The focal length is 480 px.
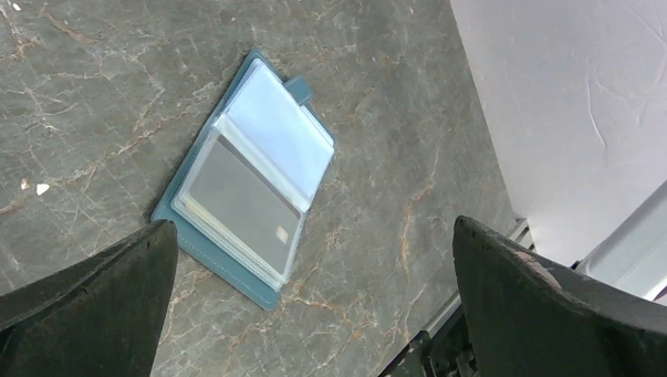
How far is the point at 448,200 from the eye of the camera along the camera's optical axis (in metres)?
0.565

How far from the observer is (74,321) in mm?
85

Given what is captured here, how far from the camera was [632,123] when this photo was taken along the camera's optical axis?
65.3 cm

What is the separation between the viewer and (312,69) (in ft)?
1.332

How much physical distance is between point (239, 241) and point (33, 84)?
13.8 centimetres

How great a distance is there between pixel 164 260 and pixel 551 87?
68.6 centimetres

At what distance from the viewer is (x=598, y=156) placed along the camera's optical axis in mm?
685

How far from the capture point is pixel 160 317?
133 millimetres

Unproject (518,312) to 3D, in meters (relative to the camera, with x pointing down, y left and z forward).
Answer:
(0.026, -0.039, 0.102)

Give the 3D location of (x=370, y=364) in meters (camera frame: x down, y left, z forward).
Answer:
(0.140, -0.029, 0.388)

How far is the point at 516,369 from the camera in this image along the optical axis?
10.4cm

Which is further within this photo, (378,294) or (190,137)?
(378,294)

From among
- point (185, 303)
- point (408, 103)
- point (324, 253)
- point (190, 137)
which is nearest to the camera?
point (185, 303)

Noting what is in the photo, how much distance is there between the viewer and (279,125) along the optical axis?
33.9cm

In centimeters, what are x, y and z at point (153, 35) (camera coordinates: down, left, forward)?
(-9.4, 11.1, 28.6)

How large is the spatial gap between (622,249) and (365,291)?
0.222m

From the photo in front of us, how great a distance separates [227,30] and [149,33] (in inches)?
2.60

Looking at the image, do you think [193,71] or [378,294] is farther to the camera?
[378,294]

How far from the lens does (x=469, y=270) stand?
13.4 cm

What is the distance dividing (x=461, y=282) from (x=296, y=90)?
0.248 meters

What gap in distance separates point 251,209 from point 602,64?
0.572 m

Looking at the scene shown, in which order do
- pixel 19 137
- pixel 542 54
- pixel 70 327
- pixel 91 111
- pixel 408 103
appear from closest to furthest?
pixel 70 327, pixel 19 137, pixel 91 111, pixel 408 103, pixel 542 54

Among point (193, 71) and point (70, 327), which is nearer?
point (70, 327)
